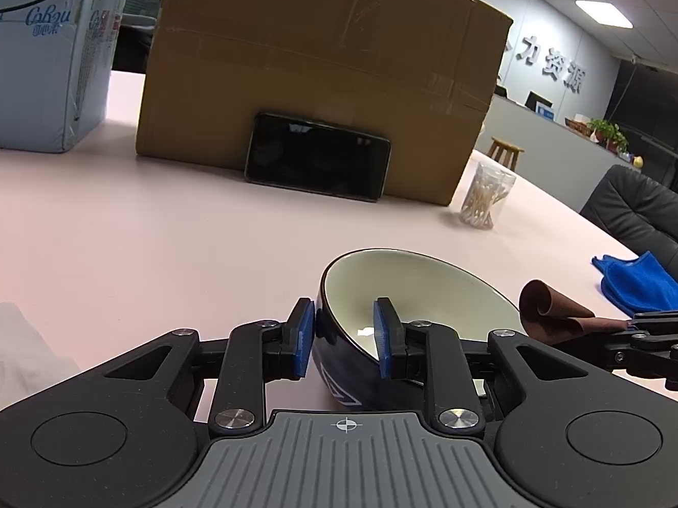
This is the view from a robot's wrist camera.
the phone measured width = 79 mm
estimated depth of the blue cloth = 413 mm
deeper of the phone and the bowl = the phone
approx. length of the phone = 167 mm
